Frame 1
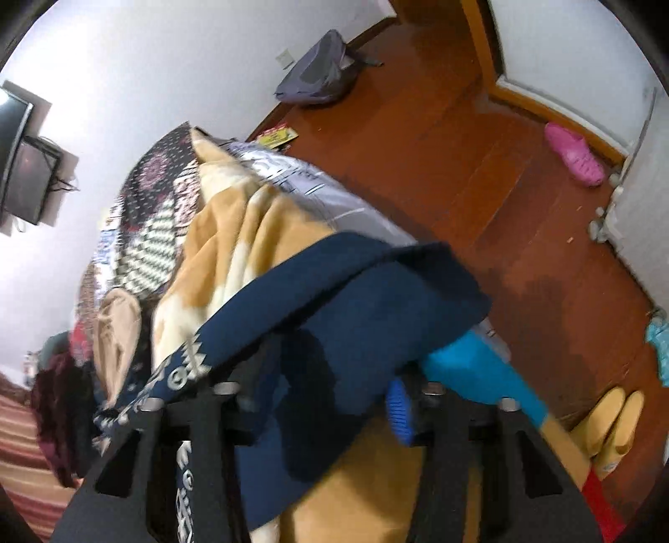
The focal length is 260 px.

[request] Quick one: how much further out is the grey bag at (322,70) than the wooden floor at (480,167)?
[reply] 26.8 cm
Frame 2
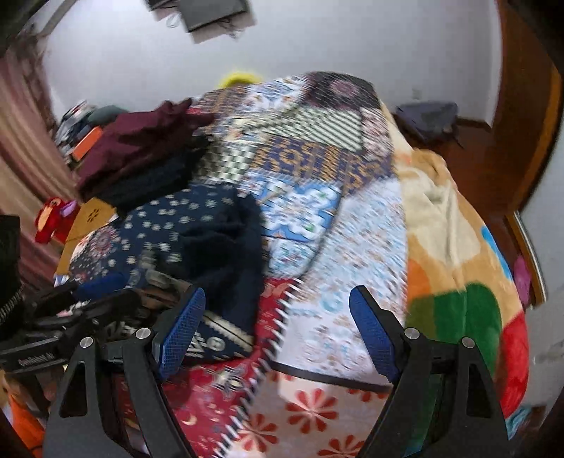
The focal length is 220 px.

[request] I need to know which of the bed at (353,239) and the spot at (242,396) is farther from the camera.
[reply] the bed at (353,239)
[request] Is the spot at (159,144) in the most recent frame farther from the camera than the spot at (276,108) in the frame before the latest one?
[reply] no
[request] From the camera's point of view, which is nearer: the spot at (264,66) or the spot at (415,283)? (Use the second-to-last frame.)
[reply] the spot at (415,283)
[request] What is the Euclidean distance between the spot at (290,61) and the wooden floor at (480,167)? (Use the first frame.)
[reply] 116.5 cm
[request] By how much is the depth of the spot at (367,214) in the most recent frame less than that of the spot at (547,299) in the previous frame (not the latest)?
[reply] 21.7 cm
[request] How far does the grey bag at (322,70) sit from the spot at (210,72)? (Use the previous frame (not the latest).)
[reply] 55.6 cm
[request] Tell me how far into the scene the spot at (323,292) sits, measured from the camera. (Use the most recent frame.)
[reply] 17.5 cm
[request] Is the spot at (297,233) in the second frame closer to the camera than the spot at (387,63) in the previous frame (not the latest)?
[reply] yes
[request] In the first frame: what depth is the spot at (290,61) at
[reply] 104.9 cm
